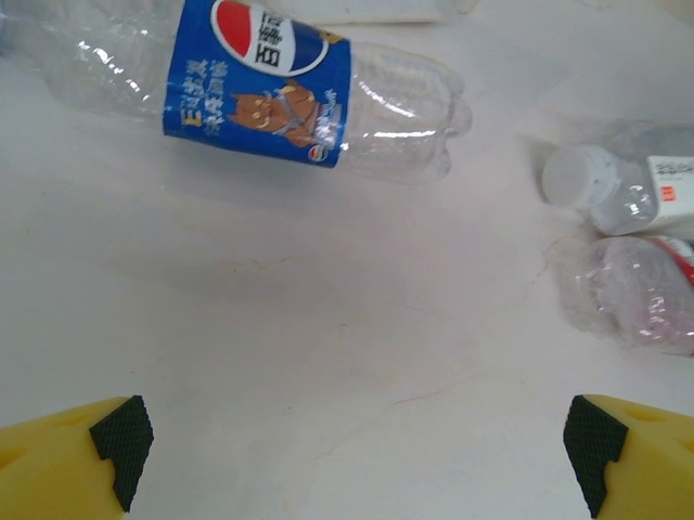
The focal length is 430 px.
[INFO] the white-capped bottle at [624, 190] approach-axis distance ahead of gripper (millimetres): 184
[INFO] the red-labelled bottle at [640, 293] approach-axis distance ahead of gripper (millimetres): 128
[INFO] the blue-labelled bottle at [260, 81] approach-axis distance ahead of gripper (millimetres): 126
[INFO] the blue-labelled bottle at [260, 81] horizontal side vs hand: left
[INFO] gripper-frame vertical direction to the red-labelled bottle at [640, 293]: down
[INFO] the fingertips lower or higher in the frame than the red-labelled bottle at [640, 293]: lower
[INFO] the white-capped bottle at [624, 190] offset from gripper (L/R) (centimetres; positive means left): -17
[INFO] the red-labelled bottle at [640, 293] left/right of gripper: right
